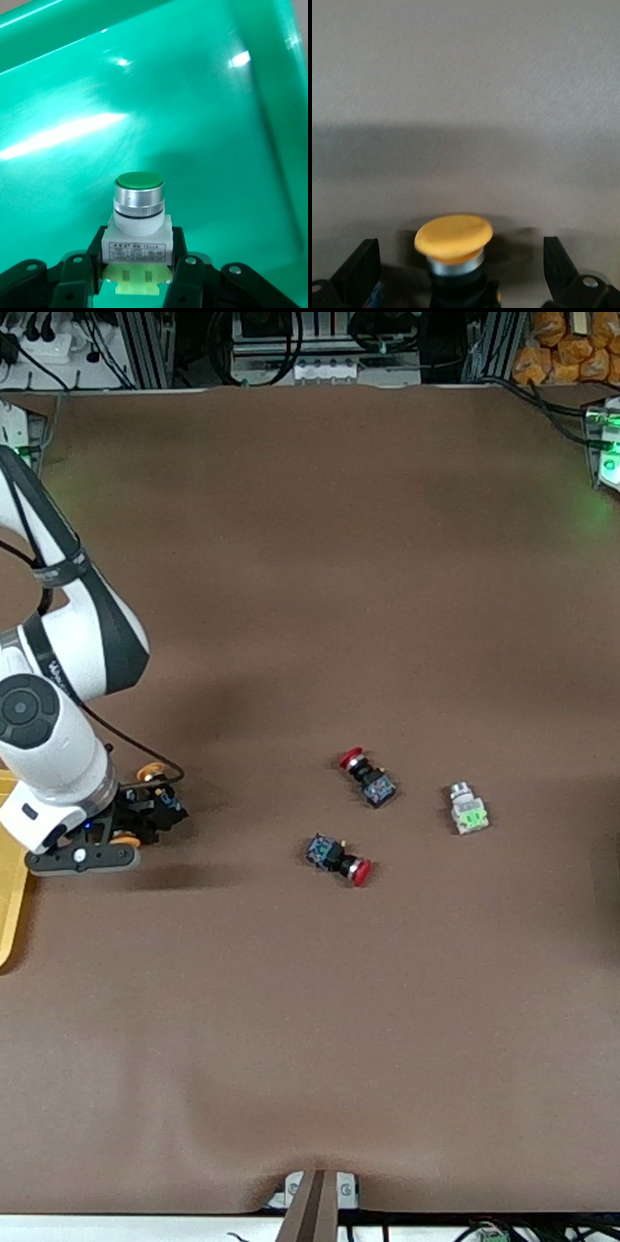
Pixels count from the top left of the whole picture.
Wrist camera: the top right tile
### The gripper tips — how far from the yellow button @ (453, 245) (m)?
0.035 meters

